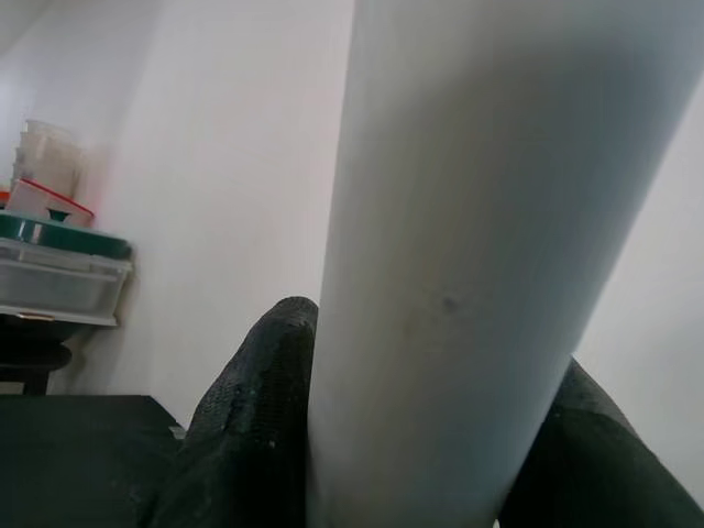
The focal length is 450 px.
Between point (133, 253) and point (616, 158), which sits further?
point (133, 253)

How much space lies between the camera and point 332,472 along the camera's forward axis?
0.203 ft

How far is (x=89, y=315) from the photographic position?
0.86 metres

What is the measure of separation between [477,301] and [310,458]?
0.03 m

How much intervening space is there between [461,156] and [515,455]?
4.2cm

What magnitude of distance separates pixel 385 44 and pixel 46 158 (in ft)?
4.40

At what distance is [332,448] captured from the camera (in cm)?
6.2

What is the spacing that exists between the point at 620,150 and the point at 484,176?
0.055ft

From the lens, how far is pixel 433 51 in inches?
2.03

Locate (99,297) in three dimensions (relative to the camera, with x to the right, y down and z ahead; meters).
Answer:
(-0.492, 0.065, 0.858)

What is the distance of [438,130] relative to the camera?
5.3 cm

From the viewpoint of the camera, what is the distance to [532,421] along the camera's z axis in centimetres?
6.3

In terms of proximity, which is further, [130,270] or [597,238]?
[130,270]

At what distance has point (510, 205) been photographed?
0.178ft

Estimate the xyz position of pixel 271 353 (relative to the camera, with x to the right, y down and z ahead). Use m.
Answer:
(-0.013, 0.014, 0.068)

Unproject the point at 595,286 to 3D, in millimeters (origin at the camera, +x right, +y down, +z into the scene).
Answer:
(33, 3, 61)

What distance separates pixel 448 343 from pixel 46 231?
0.95 meters

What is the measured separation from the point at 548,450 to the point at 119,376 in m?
1.02

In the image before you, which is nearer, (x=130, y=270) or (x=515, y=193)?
(x=515, y=193)

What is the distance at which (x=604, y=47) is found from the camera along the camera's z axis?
5.0 cm

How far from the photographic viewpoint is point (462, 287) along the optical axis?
5.8cm
